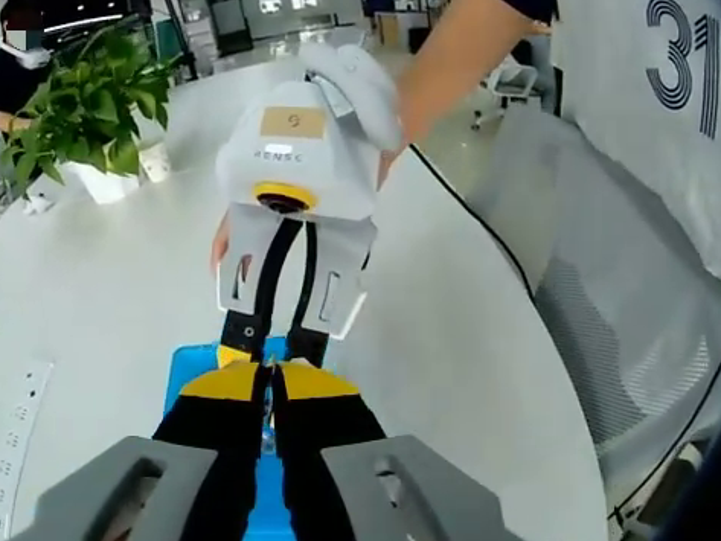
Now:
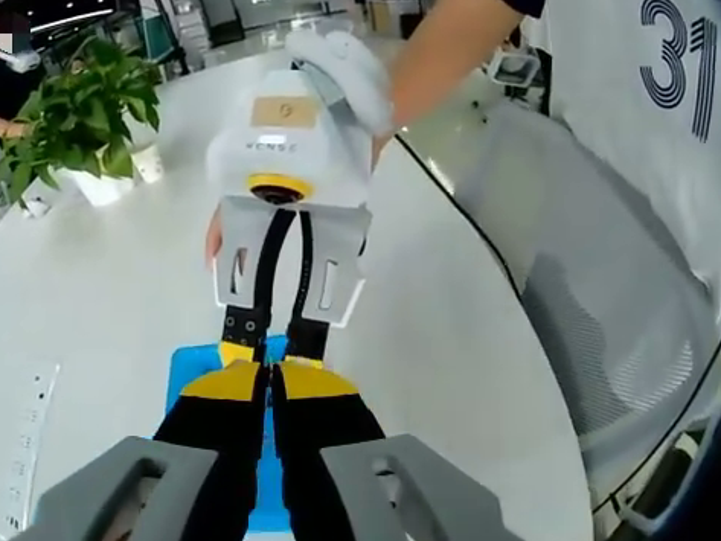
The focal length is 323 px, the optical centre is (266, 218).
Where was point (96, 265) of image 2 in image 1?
[97, 262]
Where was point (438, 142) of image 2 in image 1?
[444, 156]
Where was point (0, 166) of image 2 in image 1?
[4, 158]
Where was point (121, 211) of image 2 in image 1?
[125, 209]
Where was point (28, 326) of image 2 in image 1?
[23, 321]
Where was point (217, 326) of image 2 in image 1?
[216, 329]
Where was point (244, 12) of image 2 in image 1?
[253, 22]
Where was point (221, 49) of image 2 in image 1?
[230, 57]
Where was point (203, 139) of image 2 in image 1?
[211, 143]
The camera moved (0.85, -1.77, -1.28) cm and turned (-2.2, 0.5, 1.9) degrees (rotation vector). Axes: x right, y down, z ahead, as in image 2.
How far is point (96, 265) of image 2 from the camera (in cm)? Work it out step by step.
Match in image 1: (97, 262)
Lens distortion: too large to triangulate
Estimated depth ≈ 48.9 cm
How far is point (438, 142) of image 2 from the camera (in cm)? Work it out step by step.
Match in image 1: (444, 156)
Lens distortion: too large to triangulate
Estimated depth ≈ 204.8 cm
